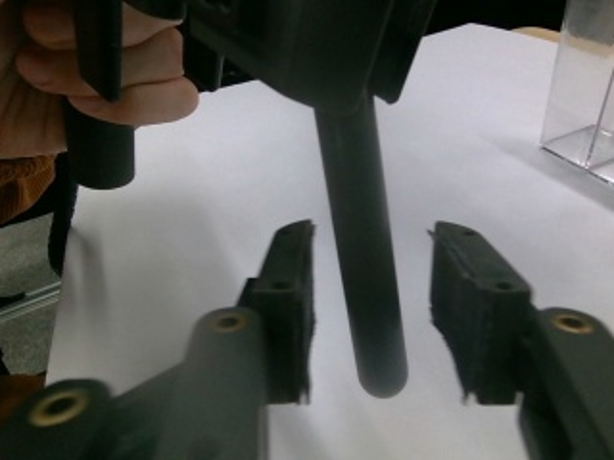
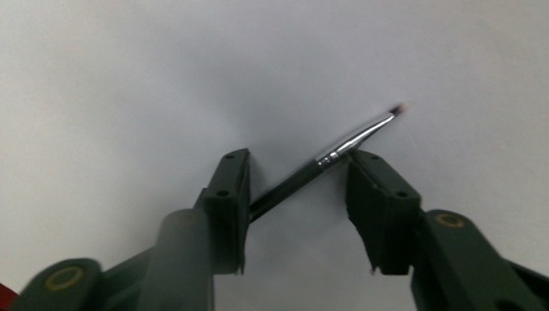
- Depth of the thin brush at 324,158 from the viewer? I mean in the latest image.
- It's 10.5cm away.
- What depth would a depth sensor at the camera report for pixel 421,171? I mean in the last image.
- I'd estimate 10.7cm.
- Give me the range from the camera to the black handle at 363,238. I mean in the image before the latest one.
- 8.3cm.
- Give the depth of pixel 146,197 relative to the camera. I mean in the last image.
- Close to 11.3cm.
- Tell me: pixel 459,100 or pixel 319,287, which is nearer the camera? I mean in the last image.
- Closer: pixel 459,100
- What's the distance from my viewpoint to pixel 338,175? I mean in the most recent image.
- It's roughly 10.8cm from the lens.
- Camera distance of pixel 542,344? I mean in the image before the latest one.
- I'd say 6.2cm.
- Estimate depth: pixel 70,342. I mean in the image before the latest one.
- I'd say 22.0cm.
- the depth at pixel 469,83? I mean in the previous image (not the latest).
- That's 39.1cm.
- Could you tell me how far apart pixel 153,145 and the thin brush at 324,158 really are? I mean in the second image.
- About 6.5cm, straight-line.
